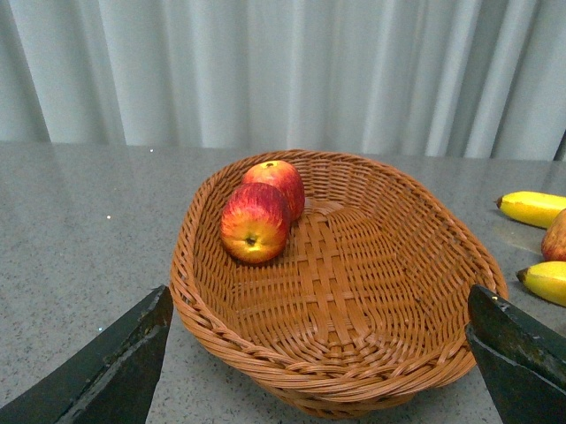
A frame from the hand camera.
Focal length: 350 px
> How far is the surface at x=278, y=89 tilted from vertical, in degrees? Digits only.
1
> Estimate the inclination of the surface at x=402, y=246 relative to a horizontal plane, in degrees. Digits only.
62
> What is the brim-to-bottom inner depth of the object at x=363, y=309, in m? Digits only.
0.057
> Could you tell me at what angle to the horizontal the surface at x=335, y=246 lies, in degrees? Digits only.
2
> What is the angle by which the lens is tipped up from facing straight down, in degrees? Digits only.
62
